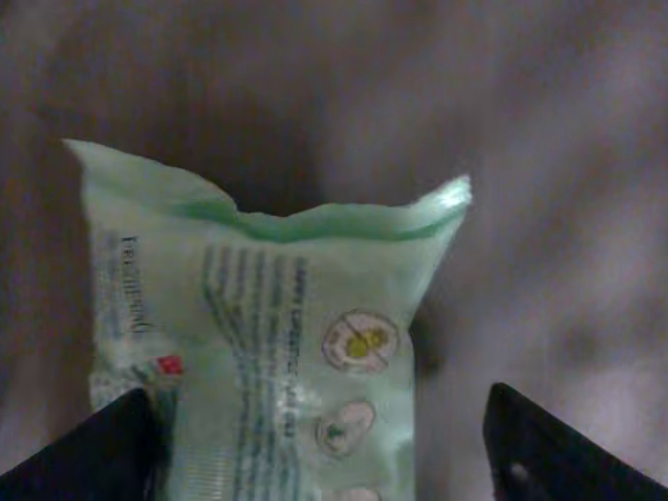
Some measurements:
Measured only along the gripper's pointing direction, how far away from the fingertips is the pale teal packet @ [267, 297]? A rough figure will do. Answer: 1 cm
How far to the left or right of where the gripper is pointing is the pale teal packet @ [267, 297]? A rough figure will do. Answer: 1 cm left
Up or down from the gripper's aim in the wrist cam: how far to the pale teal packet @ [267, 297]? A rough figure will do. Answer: 2 cm up
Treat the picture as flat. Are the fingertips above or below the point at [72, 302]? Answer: below
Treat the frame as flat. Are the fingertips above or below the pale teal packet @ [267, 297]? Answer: below
